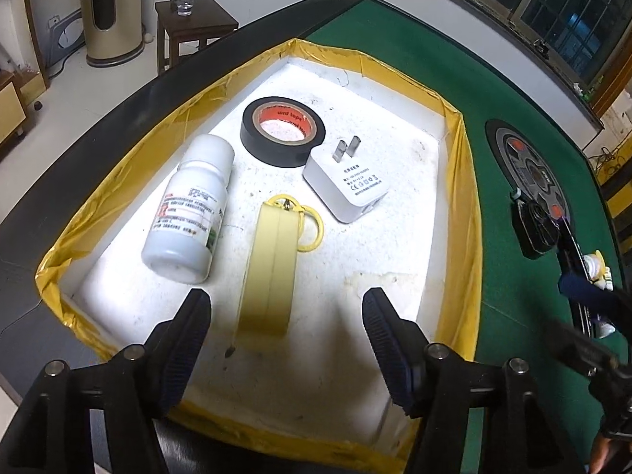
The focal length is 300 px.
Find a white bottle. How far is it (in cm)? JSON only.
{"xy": [190, 213], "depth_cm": 13.1}
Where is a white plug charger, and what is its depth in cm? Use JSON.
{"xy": [347, 188], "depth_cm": 17.1}
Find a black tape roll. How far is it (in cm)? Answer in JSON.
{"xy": [283, 131], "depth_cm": 21.7}
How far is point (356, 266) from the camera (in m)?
0.17
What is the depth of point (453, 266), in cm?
15.5
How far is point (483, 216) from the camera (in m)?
0.23
